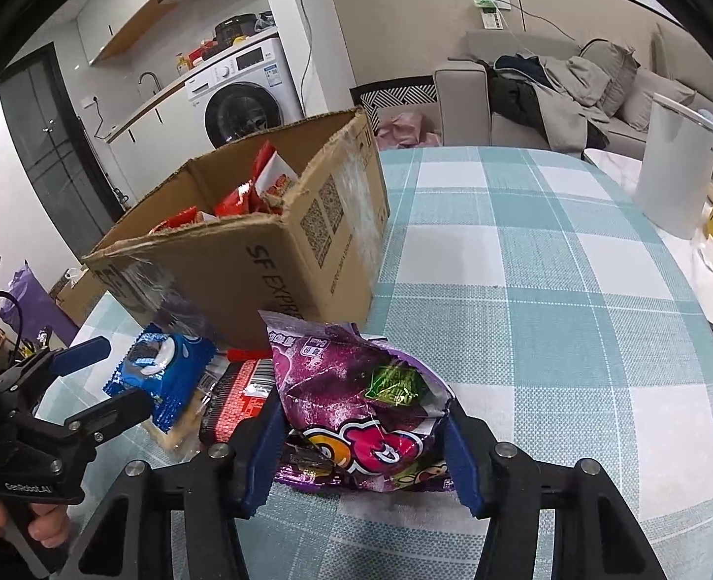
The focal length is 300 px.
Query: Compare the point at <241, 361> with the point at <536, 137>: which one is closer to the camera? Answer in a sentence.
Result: It's the point at <241, 361>.
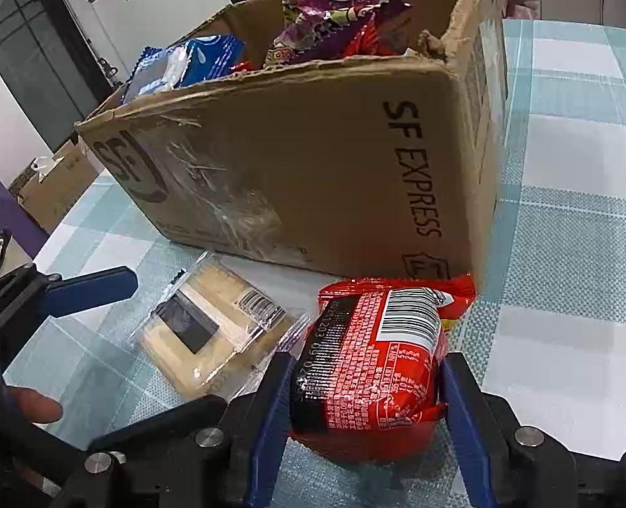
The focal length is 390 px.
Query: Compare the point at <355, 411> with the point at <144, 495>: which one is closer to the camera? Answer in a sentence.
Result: It's the point at <144, 495>.
